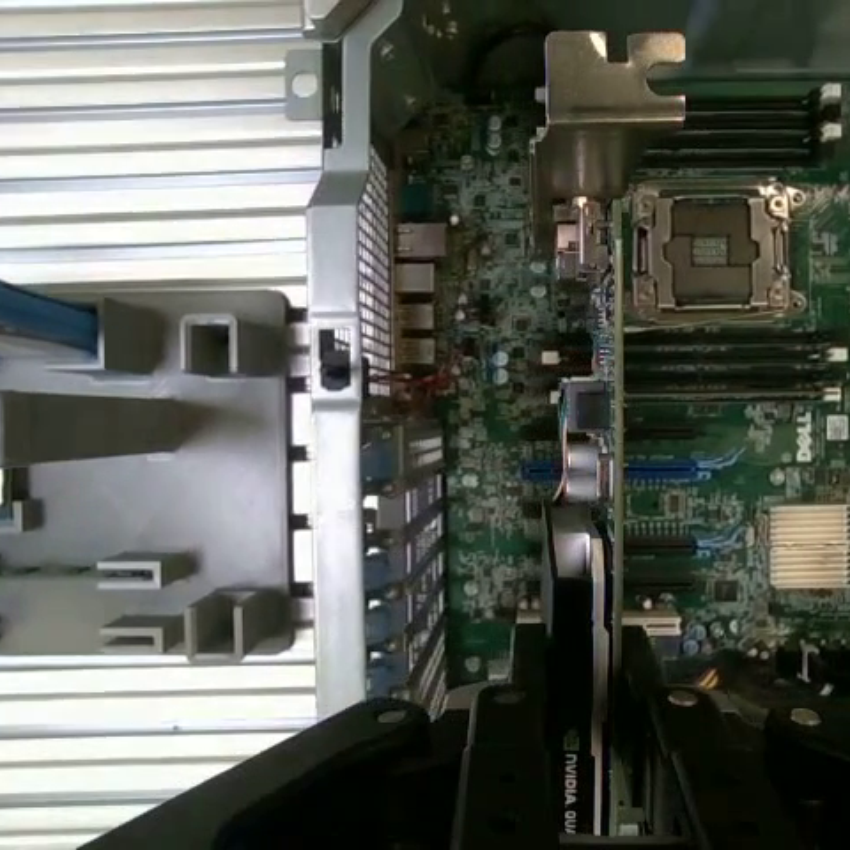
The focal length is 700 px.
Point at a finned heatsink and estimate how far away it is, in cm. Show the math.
Location: (811, 540)
Opposite edges: (811, 505), (811, 590)
Size in the image = 590 - 505 = 85 px
Real size ≈ 4.5 cm
Depth = focal length × real size / size in the image = 700 × 4.5 / 85 = 37.1 cm
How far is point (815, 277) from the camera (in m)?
0.370
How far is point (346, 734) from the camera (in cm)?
10.1
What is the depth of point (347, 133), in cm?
23.9
